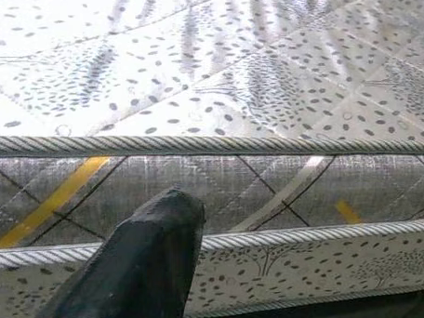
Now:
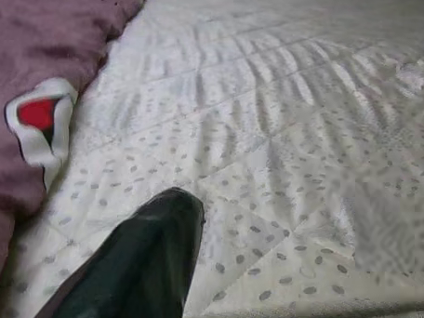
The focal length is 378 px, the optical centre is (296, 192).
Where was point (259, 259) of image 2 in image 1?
[153, 104]
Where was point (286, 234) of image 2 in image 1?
[185, 88]
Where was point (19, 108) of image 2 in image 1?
out of view
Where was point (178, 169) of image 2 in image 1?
[87, 24]
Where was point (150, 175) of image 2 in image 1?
[56, 25]
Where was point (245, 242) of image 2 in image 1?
[143, 90]
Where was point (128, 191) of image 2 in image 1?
[30, 36]
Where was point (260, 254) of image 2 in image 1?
[155, 100]
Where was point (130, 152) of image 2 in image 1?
[37, 1]
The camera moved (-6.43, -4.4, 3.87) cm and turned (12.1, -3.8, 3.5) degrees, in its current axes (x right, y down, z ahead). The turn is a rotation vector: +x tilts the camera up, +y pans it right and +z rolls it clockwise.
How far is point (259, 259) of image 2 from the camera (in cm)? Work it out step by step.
In image 1: (153, 104)
Lens distortion: small
Corrected for the turn = (153, 104) rotated by (-12.1, 3.8, -3.5) degrees = (182, 194)
Parallax in x = 182 - 259 = -77 px
Pixels from centre = 182 - 296 = -114 px
Depth = (focal length * move right - pixels from centre * move ahead) / parallax = (378 * (-6.43) - (-114) * 3.87) / (-77) = (-2430.54 - (-441.18)) / (-77) = -1989.36 / (-77) = 25.8 cm
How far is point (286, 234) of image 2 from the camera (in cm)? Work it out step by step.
In image 1: (185, 88)
Lens distortion: small
Corrected for the turn = (185, 88) rotated by (-12.1, 3.8, -3.5) degrees = (211, 177)
Parallax in x = 211 - 286 = -75 px
Pixels from centre = 211 - 296 = -85 px
Depth = (focal length * move right - pixels from centre * move ahead) / parallax = (378 * (-6.43) - (-85) * 3.87) / (-75) = (-2430.54 - (-328.95)) / (-75) = -2101.59 / (-75) = 28.0 cm
